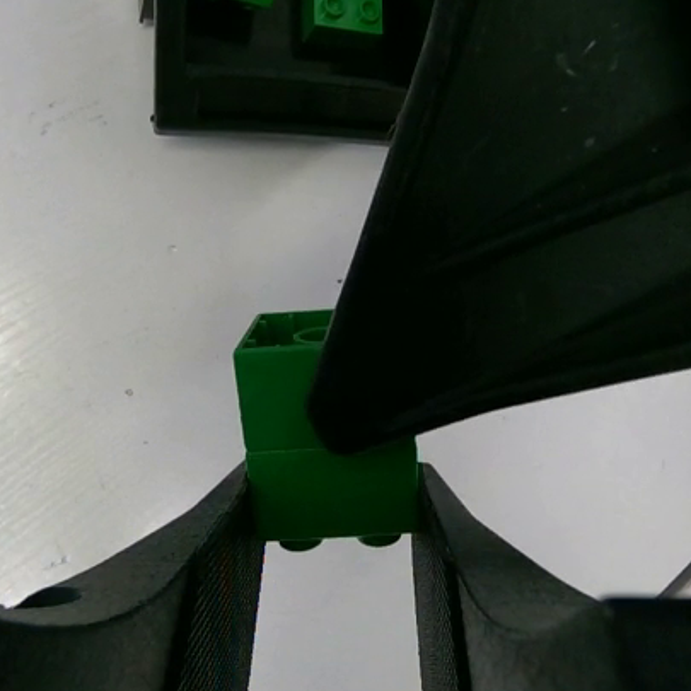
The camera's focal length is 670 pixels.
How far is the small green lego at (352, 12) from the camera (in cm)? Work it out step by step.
Actual size ≈ 3.5 cm
Opposite edges: (302, 12), (383, 12)
Size in the image = 383 − 302 = 81 px
Depth = focal length × actual size / size in the image = 670 × 3.5 / 81 = 29.0 cm
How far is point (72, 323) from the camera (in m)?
0.274
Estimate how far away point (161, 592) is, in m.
0.076
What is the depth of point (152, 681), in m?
0.066
